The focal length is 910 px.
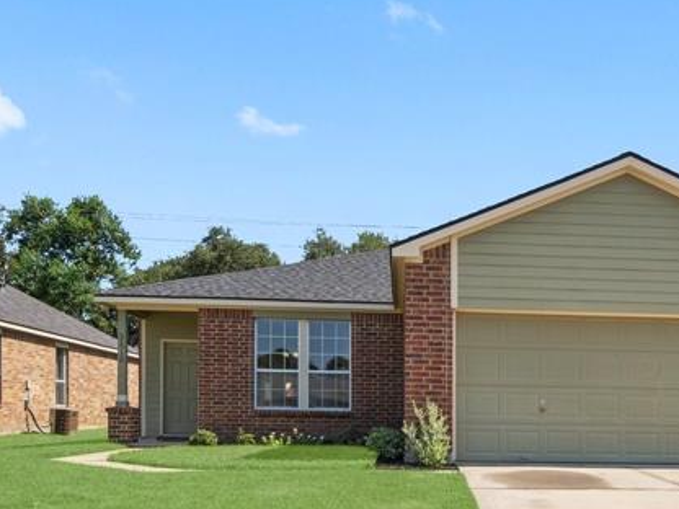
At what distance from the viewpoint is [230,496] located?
989 centimetres

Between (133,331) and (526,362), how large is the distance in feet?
110

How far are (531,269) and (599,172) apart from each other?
186 centimetres

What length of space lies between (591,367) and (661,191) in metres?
3.03

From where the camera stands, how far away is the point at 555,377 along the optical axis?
1421cm

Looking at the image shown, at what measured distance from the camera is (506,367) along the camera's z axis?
46.8ft

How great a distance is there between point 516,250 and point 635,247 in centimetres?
189

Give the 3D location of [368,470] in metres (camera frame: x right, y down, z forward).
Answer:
(0.42, 2.96, 12.43)

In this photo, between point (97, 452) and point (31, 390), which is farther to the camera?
point (31, 390)

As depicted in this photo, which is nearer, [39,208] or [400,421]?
[400,421]

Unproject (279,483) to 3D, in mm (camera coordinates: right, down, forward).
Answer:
(-666, 2722, 10923)

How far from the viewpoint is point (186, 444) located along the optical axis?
58.9ft

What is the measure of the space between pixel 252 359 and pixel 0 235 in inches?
1613

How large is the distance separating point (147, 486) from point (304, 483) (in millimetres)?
1760

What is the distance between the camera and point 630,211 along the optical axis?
45.6 ft

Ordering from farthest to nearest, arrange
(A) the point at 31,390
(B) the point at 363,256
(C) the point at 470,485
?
(A) the point at 31,390 → (B) the point at 363,256 → (C) the point at 470,485

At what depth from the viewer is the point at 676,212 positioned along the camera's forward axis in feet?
45.4

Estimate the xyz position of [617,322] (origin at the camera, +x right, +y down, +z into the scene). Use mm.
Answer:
(4502, 1099, 14190)

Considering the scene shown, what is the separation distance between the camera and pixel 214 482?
1132cm

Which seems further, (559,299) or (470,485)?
(559,299)

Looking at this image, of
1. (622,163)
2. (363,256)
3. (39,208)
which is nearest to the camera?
(622,163)

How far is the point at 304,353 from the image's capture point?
1786 cm

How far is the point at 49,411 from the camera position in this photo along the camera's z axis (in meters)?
28.2
